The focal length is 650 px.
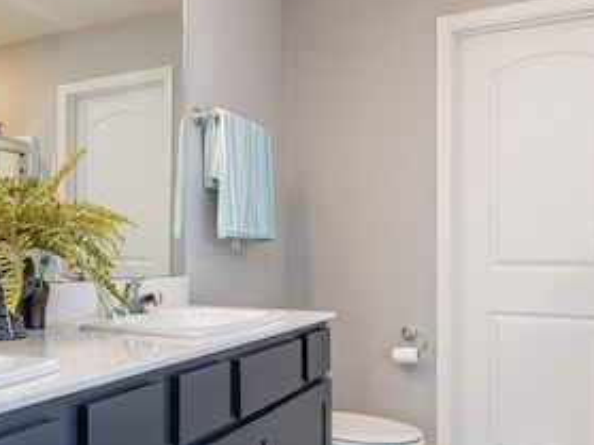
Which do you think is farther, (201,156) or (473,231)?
(473,231)

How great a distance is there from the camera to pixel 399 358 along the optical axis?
106 inches

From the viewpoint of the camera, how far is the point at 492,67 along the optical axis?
2.77 m

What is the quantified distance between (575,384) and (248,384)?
1.70 meters

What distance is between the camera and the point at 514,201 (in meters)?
2.71

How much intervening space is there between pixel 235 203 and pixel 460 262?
40.9 inches

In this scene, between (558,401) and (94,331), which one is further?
(558,401)

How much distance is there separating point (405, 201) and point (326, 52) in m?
0.77

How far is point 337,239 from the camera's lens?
290 centimetres

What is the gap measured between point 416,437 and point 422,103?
135 cm

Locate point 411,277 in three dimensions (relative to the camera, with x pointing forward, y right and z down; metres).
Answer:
(2.77, 0.46, 0.23)

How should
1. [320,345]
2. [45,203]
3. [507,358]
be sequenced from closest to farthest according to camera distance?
1. [45,203]
2. [320,345]
3. [507,358]

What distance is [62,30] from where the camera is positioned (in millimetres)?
1696

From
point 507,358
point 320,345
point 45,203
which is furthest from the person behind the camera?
point 507,358

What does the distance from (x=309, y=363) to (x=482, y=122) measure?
1.47 meters

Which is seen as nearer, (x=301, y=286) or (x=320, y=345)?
(x=320, y=345)

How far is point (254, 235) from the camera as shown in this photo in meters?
2.40

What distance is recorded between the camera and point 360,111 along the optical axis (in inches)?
114

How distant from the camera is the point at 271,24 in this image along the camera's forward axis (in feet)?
9.50

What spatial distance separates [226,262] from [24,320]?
1128 mm

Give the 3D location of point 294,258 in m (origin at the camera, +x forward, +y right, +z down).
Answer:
(2.98, -0.02, 0.17)

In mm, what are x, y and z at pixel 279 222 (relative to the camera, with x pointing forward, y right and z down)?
(2945, -89, 2)

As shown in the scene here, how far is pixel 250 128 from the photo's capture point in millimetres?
2428
